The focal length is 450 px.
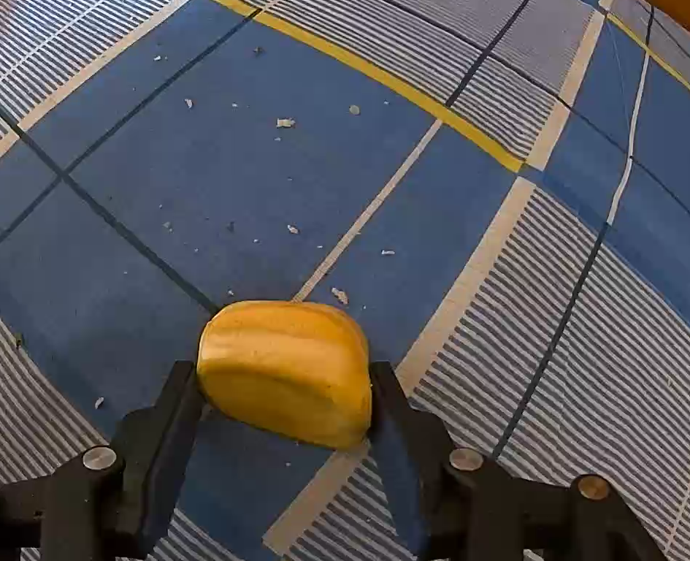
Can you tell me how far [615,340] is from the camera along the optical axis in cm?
14.0

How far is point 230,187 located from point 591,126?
0.155 meters

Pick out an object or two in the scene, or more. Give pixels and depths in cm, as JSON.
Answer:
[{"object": "blue checked tablecloth", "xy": [364, 109], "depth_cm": 15.7}]

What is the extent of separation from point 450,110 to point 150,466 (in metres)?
0.154

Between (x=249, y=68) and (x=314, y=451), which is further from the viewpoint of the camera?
(x=249, y=68)

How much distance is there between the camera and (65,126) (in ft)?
0.464

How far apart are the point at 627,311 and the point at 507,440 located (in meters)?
0.069

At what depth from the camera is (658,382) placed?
0.136m

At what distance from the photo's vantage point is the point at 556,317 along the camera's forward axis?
0.140 metres

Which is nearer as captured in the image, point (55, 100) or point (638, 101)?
point (55, 100)

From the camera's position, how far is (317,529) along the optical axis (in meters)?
0.110

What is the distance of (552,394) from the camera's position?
0.428 ft

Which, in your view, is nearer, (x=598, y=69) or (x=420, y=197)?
(x=420, y=197)

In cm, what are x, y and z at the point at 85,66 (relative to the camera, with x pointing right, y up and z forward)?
(-10.8, 9.1, 15.2)

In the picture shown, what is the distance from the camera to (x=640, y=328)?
142 millimetres

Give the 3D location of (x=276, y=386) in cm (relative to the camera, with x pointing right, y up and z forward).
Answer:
(-1.6, -2.5, 10.2)

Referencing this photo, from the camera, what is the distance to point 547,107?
0.168 m

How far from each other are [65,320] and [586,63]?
0.251 m
